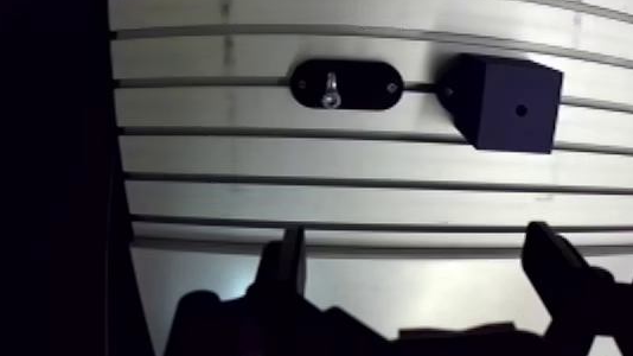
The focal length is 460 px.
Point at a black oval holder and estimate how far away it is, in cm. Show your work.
Pixel: (346, 84)
Endpoints: (288, 84), (403, 84)
Size in the image = 403 − 288 = 115 px
True size ≈ 10.6 cm
Distance = focal length × true size / size in the image = 460 × 10.6 / 115 = 42.4 cm
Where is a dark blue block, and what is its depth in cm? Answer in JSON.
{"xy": [503, 105], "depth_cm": 35.7}
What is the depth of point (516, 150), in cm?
37.3
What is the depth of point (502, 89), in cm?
35.3
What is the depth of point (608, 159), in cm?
45.1
